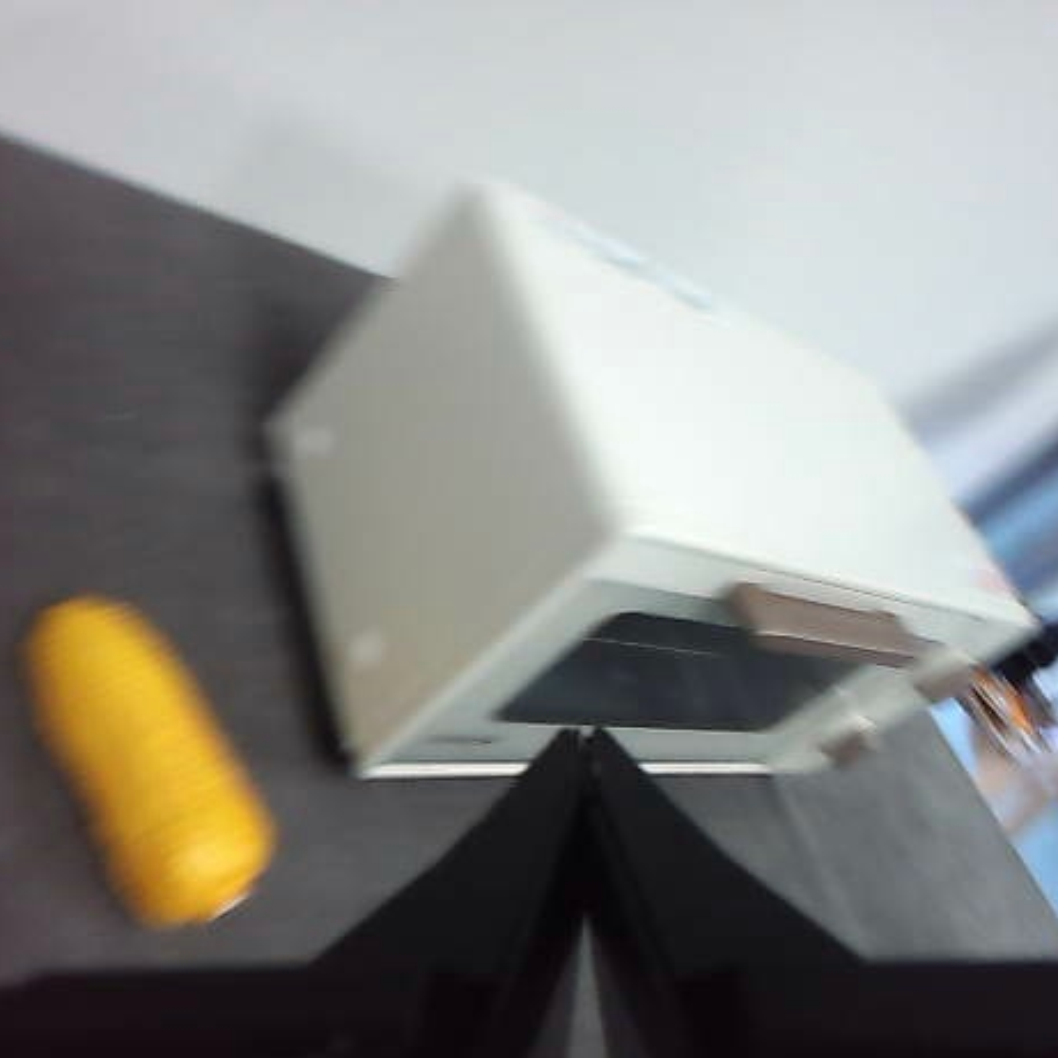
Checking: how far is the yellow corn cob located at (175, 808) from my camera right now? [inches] 14.4in
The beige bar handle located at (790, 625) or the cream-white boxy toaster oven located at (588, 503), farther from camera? the beige bar handle
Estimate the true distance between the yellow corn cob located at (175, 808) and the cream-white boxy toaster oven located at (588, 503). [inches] 7.1in
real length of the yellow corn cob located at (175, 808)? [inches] 5.2in
